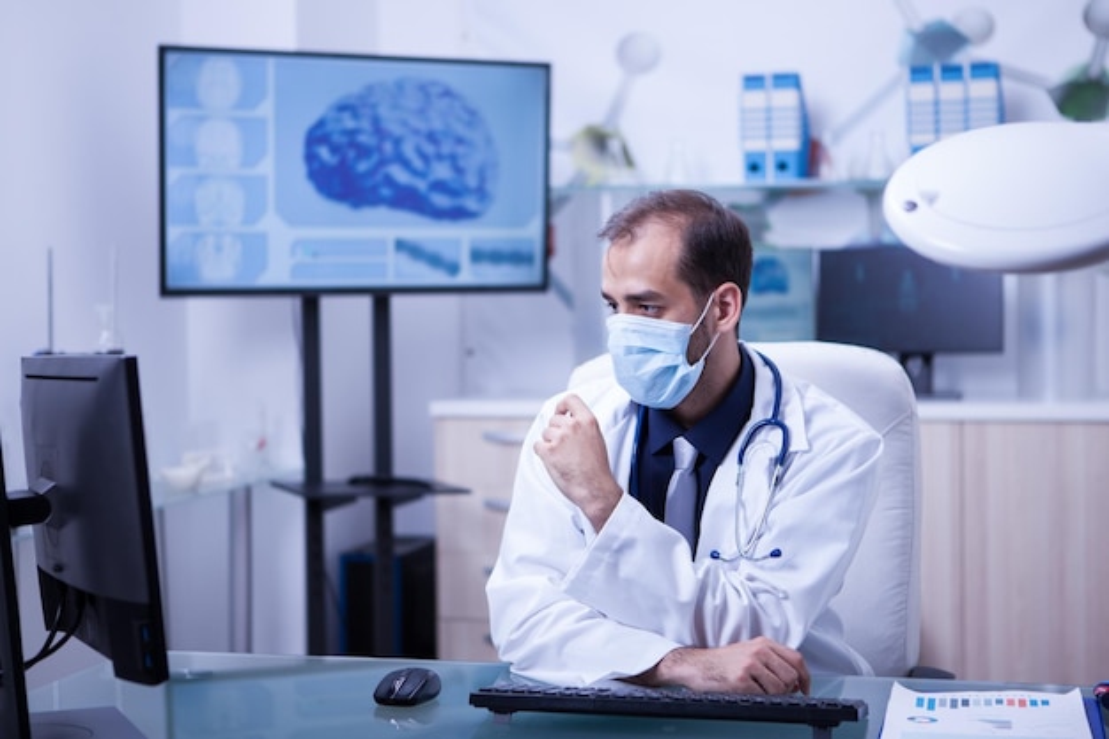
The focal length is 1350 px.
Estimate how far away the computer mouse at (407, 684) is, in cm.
146.2
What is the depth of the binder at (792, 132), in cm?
361.9
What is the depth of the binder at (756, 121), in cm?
363.3
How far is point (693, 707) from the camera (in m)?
1.340
